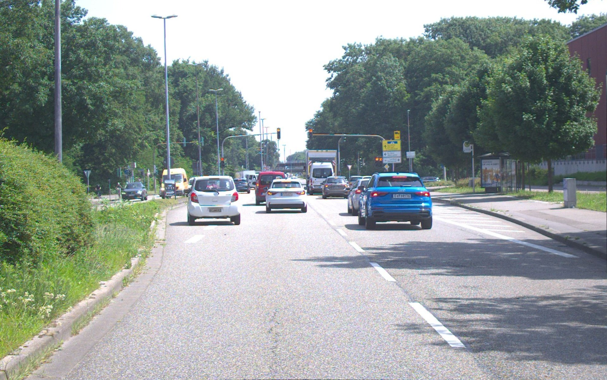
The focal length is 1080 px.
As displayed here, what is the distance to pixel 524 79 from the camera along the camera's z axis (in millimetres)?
54077

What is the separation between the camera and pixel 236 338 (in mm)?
9976

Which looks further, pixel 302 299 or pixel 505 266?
pixel 505 266

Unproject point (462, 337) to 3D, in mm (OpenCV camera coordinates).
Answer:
(1490, 1382, 9999)

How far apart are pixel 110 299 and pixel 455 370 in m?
5.03

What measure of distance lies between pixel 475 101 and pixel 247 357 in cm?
6188

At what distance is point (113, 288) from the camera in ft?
43.0

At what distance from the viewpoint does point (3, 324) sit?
8.51 meters

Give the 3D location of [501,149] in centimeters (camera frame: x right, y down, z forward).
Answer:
(1159, -210, 6271)

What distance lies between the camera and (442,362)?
8741 millimetres

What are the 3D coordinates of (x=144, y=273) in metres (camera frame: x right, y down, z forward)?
(-2.29, 1.26, 15.79)

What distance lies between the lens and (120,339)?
9.80 m

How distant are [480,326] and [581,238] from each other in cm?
1379

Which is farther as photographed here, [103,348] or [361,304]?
[361,304]

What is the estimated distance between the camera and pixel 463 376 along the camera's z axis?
806 cm

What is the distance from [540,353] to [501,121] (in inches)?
2117

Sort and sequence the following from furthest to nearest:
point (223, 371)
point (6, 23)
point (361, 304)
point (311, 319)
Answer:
point (6, 23)
point (361, 304)
point (311, 319)
point (223, 371)

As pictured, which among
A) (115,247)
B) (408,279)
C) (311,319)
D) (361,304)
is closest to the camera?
(311,319)

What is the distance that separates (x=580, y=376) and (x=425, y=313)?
366 centimetres

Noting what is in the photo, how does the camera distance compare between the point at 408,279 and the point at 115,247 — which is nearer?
the point at 408,279

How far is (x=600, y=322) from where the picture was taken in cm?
1128

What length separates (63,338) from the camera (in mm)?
9263

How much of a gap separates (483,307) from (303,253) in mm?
8270
